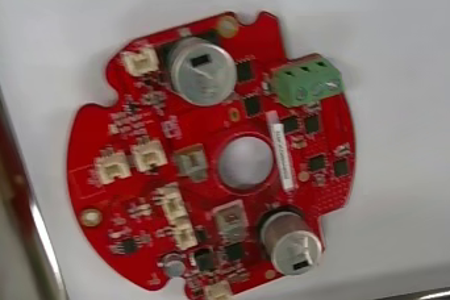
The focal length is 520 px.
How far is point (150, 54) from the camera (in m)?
0.139
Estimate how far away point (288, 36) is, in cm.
15.5
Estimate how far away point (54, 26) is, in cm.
14.7
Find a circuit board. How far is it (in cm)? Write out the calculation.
Pixel: (149, 184)
Opposite edges: (71, 203), (351, 121)
Span in the image = √((351 − 71)² + (203 − 121)²) = 292 px
True span ≈ 9.1 cm
Depth = focal length × true span / span in the image = 520 × 9.1 / 292 = 16.2 cm
